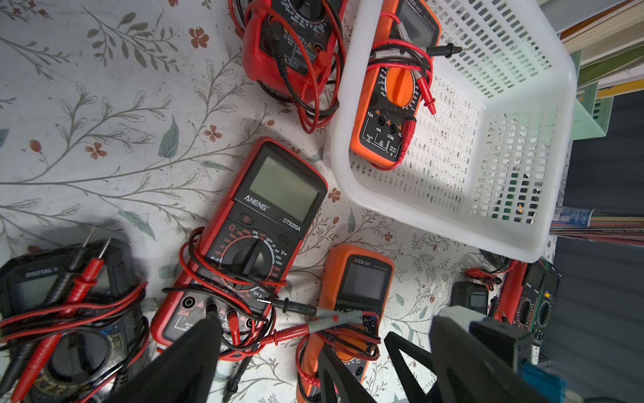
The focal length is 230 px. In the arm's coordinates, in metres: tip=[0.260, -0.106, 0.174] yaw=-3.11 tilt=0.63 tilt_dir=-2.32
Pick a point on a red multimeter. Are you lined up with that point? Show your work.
Red multimeter: at (251, 238)
Where the gripper would land if lowered straight down: (259, 254)
Gap right in the picture ≈ -0.007 m
Gap up in the picture ≈ 0.015 m
Picture right, in the arm's axes = (cos(yaw), sin(yaw)) = (cos(-3.11), sin(-3.11)) = (-1.000, -0.032)
Picture up, in the arm's axes = (-sin(yaw), cos(yaw)) = (0.032, -1.000)
Move = gap right × picture right + gap up × picture up = -0.007 × (-1.000, -0.032) + 0.015 × (0.032, -1.000) = (0.007, -0.015) m
Target = tip + move = (0.260, -0.106) + (0.007, -0.015) = (0.267, -0.121) m
Length of the move = √(0.007² + (-0.015)²) = 0.017 m
Lined up (within 0.02 m)? 0.017 < 0.02, so yes
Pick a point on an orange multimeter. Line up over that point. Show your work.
Orange multimeter: at (359, 270)
Where the gripper would land if lowered straight down: (259, 254)
Gap right in the picture ≈ 0.108 m
Gap up in the picture ≈ -0.029 m
Picture right, in the arm's axes = (cos(yaw), sin(yaw)) = (cos(-3.11), sin(-3.11)) = (-1.000, -0.032)
Picture up, in the arm's axes = (-sin(yaw), cos(yaw)) = (0.032, -1.000)
Move = gap right × picture right + gap up × picture up = 0.108 × (-1.000, -0.032) + (-0.029) × (0.032, -1.000) = (-0.109, 0.026) m
Target = tip + move = (0.260, -0.106) + (-0.109, 0.026) = (0.151, -0.080) m
Length of the move = √((-0.109)² + 0.026²) = 0.112 m
Lined up already (within 0.02 m)? 0.112 ≥ 0.02, so no
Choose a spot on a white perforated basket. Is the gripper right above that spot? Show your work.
White perforated basket: at (473, 186)
Where the gripper would land if lowered straight down: (259, 254)
Gap right in the picture ≈ 0.353 m
Gap up in the picture ≈ 0.060 m
Picture right, in the arm's axes = (cos(yaw), sin(yaw)) = (cos(-3.11), sin(-3.11)) = (-1.000, -0.032)
Picture up, in the arm's axes = (-sin(yaw), cos(yaw)) = (0.032, -1.000)
Move = gap right × picture right + gap up × picture up = 0.353 × (-1.000, -0.032) + 0.060 × (0.032, -1.000) = (-0.351, -0.071) m
Target = tip + move = (0.260, -0.106) + (-0.351, -0.071) = (-0.091, -0.177) m
Length of the move = √((-0.351)² + (-0.071)²) = 0.358 m
Lined up (within 0.02 m)? 0.358 ≥ 0.02, so no
